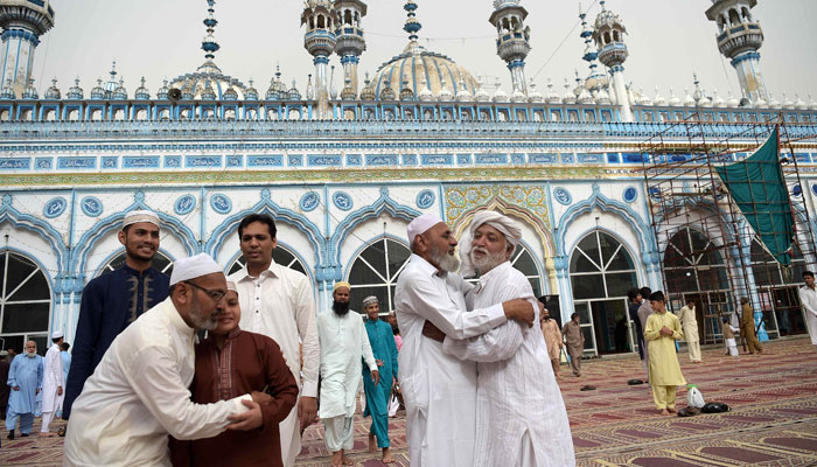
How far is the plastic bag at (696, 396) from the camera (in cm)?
480.3
